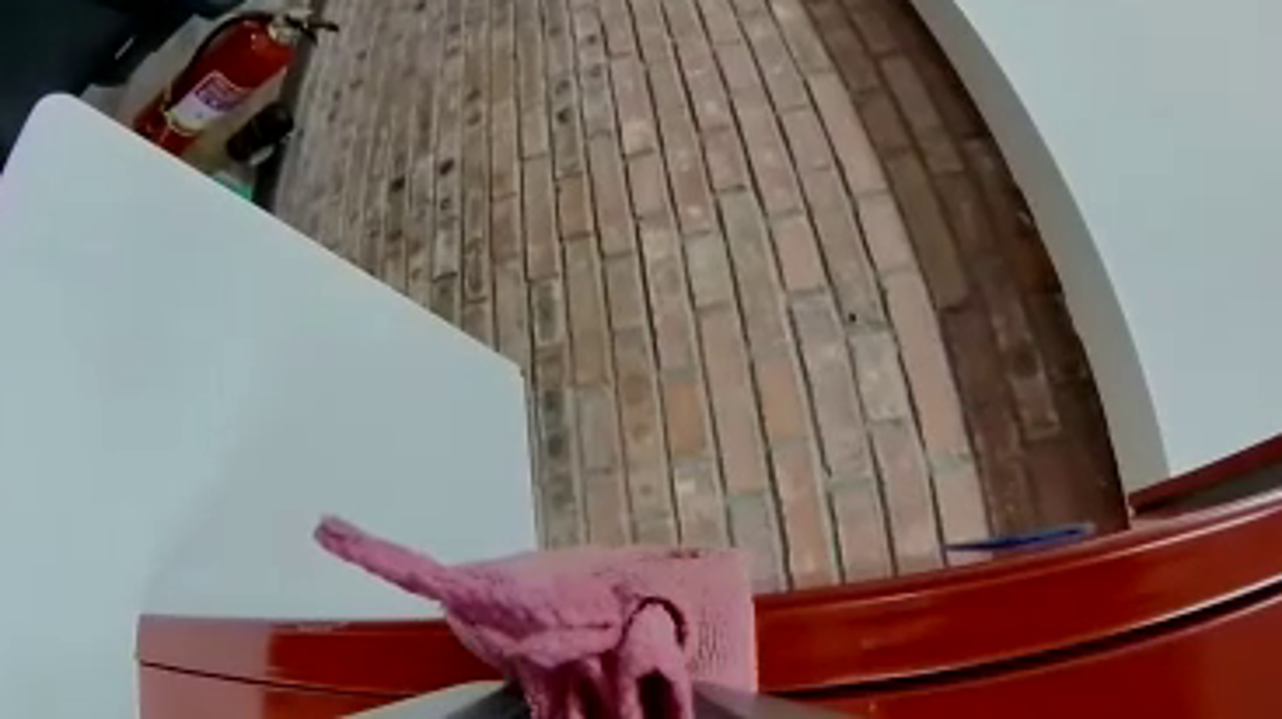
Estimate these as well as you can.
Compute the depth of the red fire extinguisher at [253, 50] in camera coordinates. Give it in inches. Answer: 29.9
